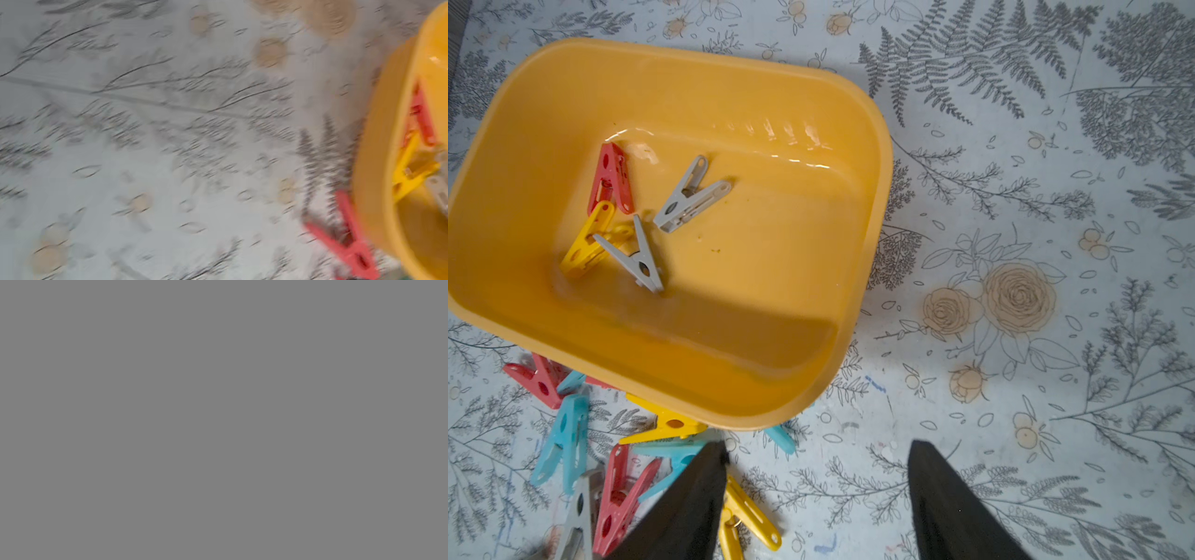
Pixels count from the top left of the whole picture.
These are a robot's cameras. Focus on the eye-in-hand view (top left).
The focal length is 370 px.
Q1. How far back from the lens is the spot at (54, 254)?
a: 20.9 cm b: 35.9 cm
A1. a

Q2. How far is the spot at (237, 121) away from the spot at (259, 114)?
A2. 1.4 cm.

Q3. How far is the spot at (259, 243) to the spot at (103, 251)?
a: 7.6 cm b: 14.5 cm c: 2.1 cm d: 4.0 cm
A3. a

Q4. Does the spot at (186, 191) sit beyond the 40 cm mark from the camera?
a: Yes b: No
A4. b

